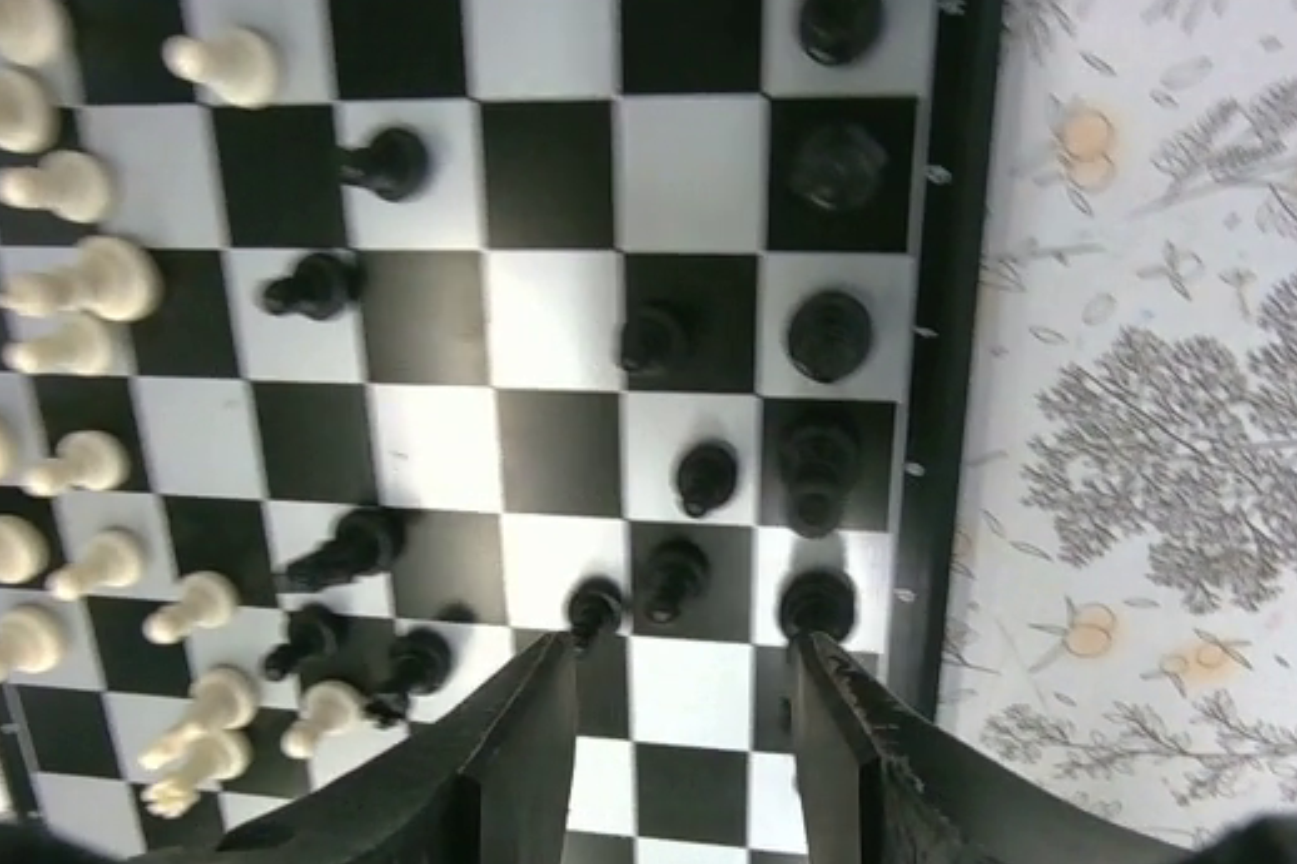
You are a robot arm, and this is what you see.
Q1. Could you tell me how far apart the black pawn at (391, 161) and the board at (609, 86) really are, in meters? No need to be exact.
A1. 0.05 meters

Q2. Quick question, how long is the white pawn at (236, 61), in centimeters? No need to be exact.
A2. 2 centimeters

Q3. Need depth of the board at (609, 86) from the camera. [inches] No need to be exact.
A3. 8 inches

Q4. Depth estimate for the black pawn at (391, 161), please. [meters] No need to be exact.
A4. 0.21 meters

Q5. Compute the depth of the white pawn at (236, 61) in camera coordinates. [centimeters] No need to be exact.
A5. 20 centimeters

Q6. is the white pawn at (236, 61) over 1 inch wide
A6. No

